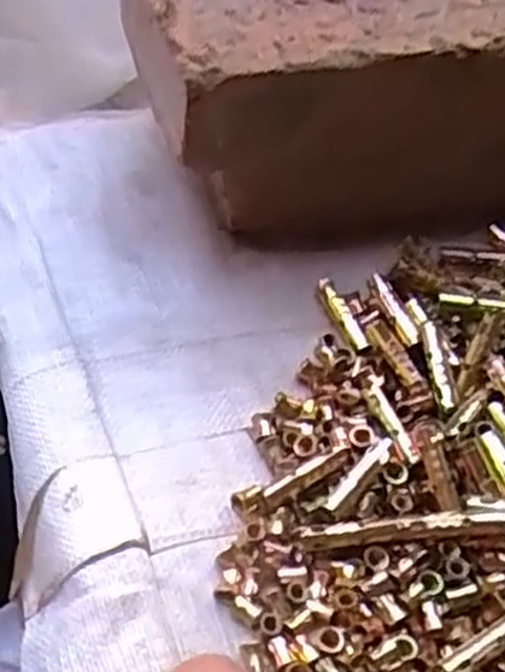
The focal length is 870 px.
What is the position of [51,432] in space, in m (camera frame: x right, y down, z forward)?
(-0.079, 0.038, 0.335)

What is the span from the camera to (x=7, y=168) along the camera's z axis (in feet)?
1.381

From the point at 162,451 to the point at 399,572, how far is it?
10.2 centimetres

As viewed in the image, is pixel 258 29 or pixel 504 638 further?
pixel 258 29

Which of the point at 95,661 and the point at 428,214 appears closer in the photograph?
the point at 95,661

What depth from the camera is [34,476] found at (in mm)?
334

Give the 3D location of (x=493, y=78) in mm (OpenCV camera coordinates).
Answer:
(99, -106, 384)

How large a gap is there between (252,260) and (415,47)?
0.117m

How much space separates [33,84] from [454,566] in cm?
35.9

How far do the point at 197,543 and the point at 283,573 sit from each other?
0.034m

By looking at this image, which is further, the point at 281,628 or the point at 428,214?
the point at 428,214

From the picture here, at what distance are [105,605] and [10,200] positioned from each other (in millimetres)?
204

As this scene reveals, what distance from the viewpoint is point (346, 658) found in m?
0.298

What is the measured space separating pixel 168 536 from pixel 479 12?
25.3cm

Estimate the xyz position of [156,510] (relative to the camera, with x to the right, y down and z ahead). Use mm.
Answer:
(-37, 67, 326)

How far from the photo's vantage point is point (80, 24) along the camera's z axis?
0.451 m

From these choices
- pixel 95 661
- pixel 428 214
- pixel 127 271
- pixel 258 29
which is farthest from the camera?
pixel 428 214

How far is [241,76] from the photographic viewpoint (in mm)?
338

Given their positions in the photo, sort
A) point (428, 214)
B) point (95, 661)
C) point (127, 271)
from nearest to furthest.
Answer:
point (95, 661)
point (127, 271)
point (428, 214)

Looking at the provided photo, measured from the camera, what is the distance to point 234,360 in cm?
37.9

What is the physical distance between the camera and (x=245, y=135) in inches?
14.24

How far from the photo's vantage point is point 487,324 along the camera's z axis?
1.229 ft

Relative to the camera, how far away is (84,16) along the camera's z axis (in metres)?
0.446
